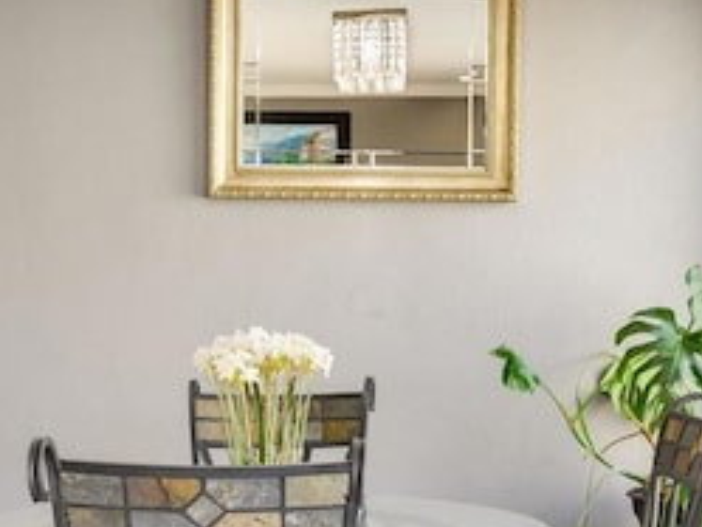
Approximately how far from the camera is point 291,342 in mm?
2528

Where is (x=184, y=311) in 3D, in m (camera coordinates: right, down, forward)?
(-0.49, 0.14, 3.99)

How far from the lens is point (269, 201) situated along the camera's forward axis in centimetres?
399

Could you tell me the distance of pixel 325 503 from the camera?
6.16ft

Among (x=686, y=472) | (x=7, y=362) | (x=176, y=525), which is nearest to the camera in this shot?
(x=176, y=525)

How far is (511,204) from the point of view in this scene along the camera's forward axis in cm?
401

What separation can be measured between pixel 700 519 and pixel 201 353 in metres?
0.94

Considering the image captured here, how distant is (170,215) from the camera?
4.00 meters

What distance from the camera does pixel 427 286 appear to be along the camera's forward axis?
400 centimetres

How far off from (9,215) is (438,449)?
1.42 m

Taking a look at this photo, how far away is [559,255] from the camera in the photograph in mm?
3999

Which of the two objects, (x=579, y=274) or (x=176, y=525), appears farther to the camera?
(x=579, y=274)

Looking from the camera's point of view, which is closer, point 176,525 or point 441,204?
point 176,525

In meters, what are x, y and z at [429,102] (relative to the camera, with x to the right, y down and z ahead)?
(0.23, -0.46, 3.99)

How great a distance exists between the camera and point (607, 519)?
3944 millimetres

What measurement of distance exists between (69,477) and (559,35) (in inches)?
101

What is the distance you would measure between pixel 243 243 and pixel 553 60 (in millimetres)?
1046

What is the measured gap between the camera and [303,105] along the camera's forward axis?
13.0ft

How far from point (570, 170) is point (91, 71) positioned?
142 cm

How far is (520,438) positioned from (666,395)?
54cm

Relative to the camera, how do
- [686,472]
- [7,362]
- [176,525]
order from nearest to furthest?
[176,525]
[686,472]
[7,362]

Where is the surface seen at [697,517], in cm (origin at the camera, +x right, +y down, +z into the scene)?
(60, 44, 235)

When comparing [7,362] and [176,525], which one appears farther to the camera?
[7,362]
